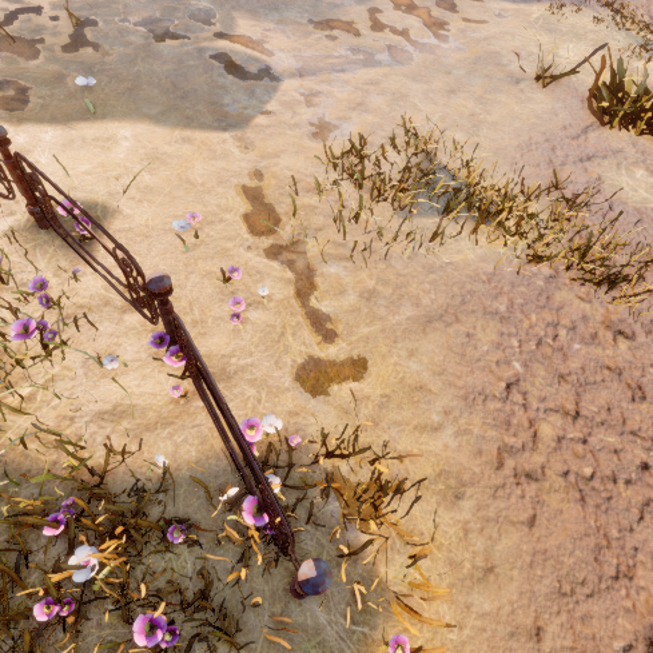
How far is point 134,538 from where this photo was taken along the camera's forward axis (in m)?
2.70

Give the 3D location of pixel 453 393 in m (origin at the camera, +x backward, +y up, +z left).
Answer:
(-3.75, -0.61, -1.12)

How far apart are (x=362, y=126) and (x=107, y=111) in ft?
10.5

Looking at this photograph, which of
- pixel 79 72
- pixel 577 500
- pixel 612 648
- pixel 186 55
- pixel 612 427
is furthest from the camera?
pixel 186 55

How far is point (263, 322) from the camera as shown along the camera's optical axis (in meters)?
3.89

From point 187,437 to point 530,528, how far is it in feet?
8.75

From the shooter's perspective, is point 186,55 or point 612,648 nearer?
point 612,648

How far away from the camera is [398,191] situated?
16.4ft

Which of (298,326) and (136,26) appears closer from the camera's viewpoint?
(298,326)

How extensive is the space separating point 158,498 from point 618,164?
23.6 ft

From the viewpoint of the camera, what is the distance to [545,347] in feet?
13.9

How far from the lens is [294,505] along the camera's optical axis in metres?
2.70

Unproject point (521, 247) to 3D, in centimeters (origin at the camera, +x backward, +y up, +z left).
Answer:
(-500, 88, -224)

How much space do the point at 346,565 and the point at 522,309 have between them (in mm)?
3151

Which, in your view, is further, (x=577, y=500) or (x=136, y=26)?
(x=136, y=26)

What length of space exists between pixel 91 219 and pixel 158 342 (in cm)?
95

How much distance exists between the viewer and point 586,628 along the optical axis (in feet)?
9.02

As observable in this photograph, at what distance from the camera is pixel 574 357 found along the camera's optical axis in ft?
13.8

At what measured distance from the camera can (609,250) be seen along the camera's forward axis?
5.13m

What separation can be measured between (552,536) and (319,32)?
8.04 m

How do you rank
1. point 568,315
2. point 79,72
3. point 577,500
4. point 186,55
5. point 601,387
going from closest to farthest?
point 577,500 < point 601,387 < point 568,315 < point 79,72 < point 186,55

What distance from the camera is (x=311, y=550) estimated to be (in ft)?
9.22

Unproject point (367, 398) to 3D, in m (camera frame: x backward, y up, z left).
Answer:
(-3.55, -0.62, -0.35)
